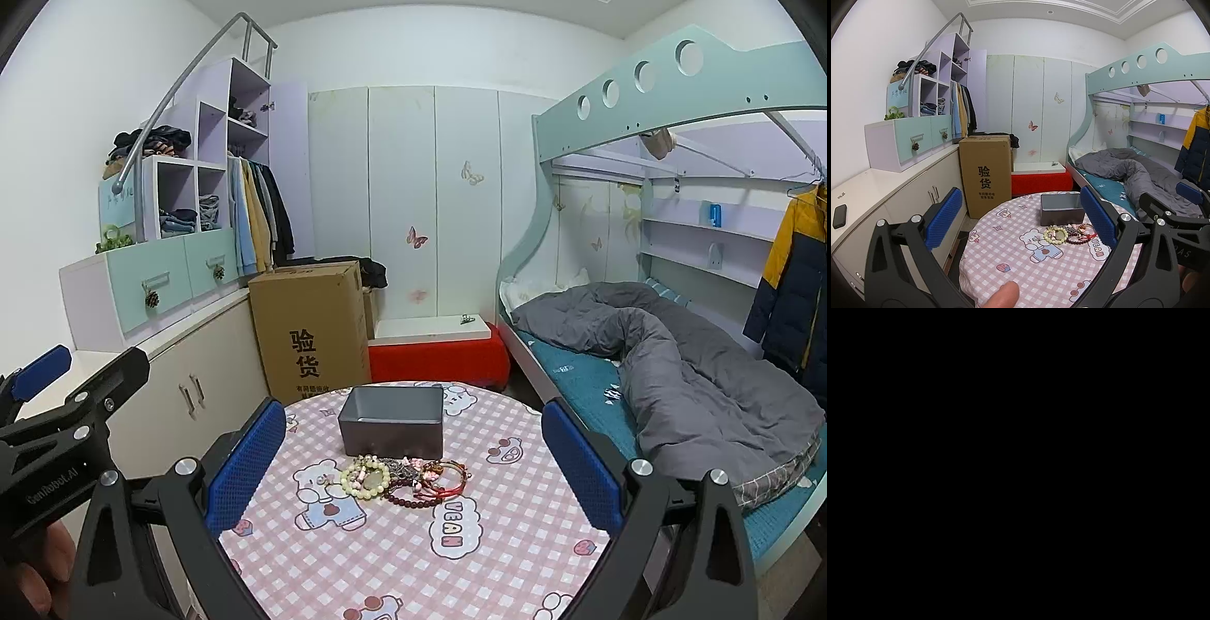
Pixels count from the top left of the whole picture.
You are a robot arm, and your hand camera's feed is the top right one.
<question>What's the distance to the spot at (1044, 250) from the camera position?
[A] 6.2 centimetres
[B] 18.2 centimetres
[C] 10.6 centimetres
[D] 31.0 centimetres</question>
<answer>D</answer>
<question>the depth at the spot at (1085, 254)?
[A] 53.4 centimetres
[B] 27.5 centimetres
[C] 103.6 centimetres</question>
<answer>B</answer>
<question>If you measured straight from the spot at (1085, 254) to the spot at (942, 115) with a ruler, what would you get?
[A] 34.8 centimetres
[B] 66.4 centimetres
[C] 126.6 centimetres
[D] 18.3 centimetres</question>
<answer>C</answer>
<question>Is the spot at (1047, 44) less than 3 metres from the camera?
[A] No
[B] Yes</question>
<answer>B</answer>
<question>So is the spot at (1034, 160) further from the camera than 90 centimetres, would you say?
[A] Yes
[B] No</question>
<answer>A</answer>
